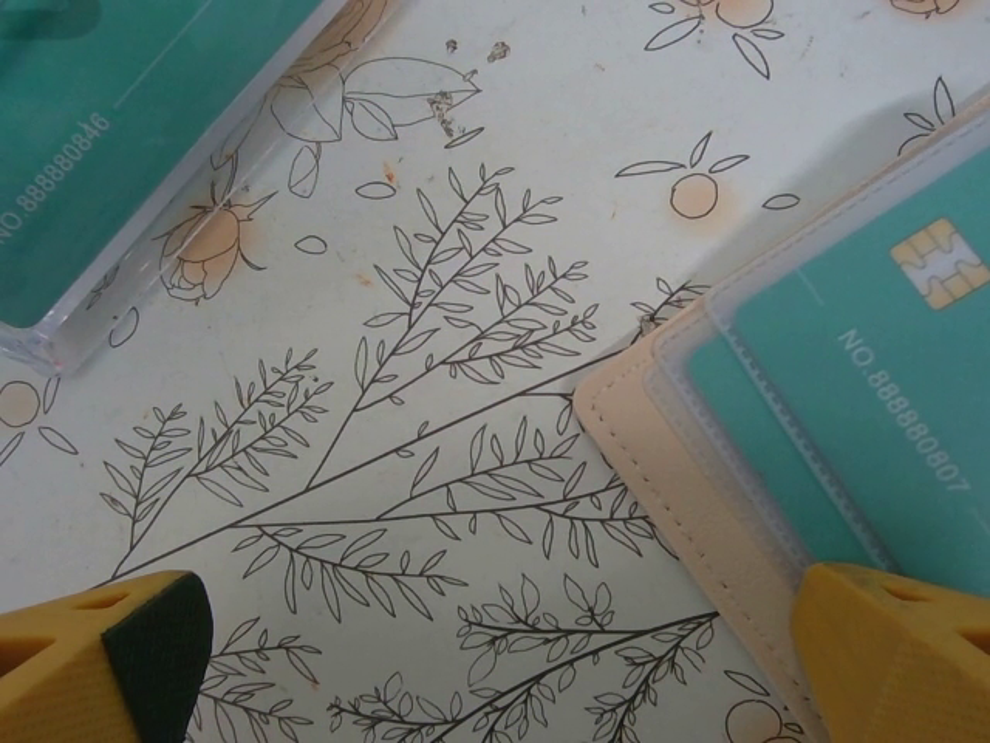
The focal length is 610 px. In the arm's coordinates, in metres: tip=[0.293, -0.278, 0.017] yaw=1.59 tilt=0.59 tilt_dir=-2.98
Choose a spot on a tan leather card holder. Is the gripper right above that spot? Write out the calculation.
Tan leather card holder: pixel (665, 465)
Where the gripper would land: (506, 586)
Offset right in the image ≈ 0.027 m
Offset up in the image ≈ 0.019 m
Image right, in the arm's axes = (cos(yaw), sin(yaw)) = (cos(1.59), sin(1.59)) = (-0.019, 1.000)
Image up, in the arm's axes = (-sin(yaw), cos(yaw)) = (-1.000, -0.019)
Move = offset right · image right + offset up · image up = 0.027 · (-0.019, 1.000) + 0.019 · (-1.000, -0.019) = (-0.020, 0.027) m
New position = tip + move = (0.293, -0.278) + (-0.020, 0.027) = (0.273, -0.251) m
Length of the move = √((-0.020)² + 0.027²) = 0.034 m
Lined up (within 0.02 m)? 0.034 ≥ 0.02, so no
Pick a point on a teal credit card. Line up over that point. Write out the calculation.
Teal credit card: pixel (867, 386)
Where the gripper would land: (506, 586)
Offset right in the image ≈ 0.058 m
Offset up in the image ≈ 0.031 m
Image right, in the arm's axes = (cos(yaw), sin(yaw)) = (cos(1.59), sin(1.59)) = (-0.019, 1.000)
Image up, in the arm's axes = (-sin(yaw), cos(yaw)) = (-1.000, -0.019)
Move = offset right · image right + offset up · image up = 0.058 · (-0.019, 1.000) + 0.031 · (-1.000, -0.019) = (-0.032, 0.057) m
New position = tip + move = (0.293, -0.278) + (-0.032, 0.057) = (0.261, -0.221) m
Length of the move = √((-0.032)² + 0.057²) = 0.065 m
Lined up already (within 0.02 m)? 0.065 ≥ 0.02, so no
